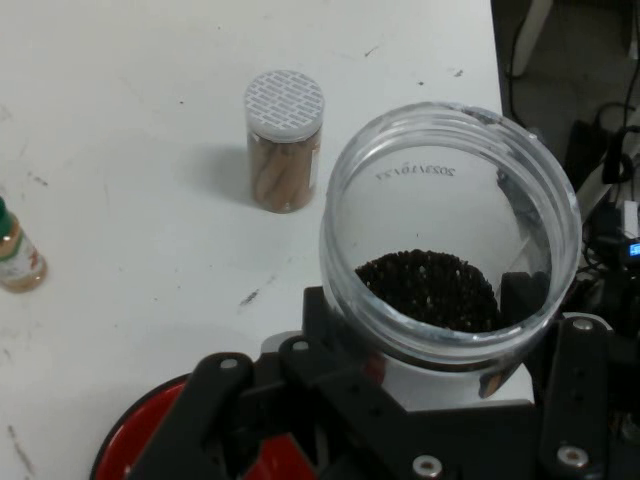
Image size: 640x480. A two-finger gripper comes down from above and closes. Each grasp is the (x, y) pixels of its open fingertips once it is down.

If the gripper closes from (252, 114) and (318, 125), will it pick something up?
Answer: No

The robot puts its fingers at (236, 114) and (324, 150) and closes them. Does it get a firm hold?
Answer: Yes

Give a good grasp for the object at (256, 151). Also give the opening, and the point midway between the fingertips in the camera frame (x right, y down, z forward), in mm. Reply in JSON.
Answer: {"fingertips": [[232, 123], [333, 126]], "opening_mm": 84, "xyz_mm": [-31, -95, 503]}

